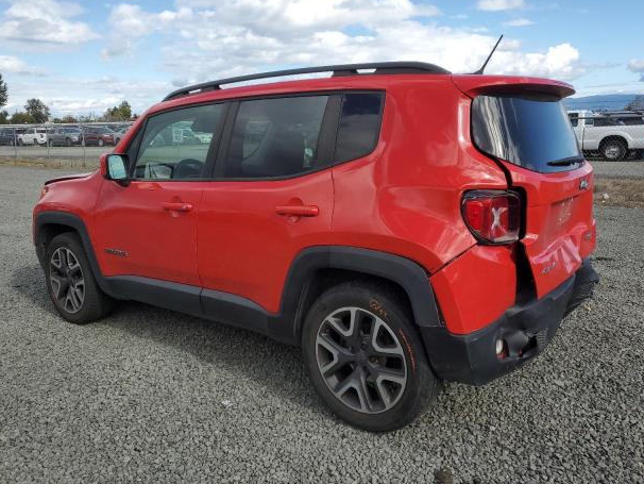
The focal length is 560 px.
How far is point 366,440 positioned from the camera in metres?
2.83

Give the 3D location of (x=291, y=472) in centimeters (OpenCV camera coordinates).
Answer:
(-14, 107, 258)

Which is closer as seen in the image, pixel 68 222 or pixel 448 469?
pixel 448 469

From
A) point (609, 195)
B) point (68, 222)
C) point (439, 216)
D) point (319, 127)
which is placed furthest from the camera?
point (609, 195)

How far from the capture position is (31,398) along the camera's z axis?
3297mm

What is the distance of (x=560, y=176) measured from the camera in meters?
2.87

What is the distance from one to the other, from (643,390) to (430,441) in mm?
1372

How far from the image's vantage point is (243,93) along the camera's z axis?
3.45 m

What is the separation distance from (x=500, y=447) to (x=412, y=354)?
0.65 metres

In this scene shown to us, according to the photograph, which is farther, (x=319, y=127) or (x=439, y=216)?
(x=319, y=127)

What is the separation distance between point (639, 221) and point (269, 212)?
725 cm

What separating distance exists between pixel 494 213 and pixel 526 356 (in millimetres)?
770

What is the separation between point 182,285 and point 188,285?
2.4 inches

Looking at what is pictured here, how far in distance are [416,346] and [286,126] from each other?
4.69 feet

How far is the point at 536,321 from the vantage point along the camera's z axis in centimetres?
272

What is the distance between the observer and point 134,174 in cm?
402

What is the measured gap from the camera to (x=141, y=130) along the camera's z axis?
13.4ft

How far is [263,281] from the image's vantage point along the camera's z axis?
10.4 ft

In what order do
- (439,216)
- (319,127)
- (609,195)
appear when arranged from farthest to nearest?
(609,195) > (319,127) > (439,216)

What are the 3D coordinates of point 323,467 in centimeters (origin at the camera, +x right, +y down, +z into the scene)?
(1, 106, 262)

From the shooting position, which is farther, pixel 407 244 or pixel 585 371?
pixel 585 371

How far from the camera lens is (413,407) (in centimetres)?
272

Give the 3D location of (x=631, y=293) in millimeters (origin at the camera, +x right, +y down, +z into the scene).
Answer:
(2705, 445, 4899)
